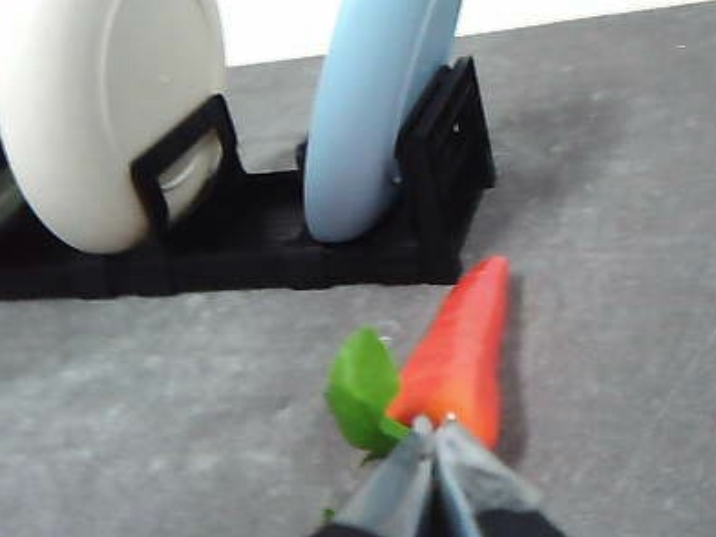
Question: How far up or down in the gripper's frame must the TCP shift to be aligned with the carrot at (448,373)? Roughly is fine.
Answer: The gripper should go 6 cm down.

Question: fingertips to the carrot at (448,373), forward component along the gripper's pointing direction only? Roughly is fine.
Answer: Still 15 cm.

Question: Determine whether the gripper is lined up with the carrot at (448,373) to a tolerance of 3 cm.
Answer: No

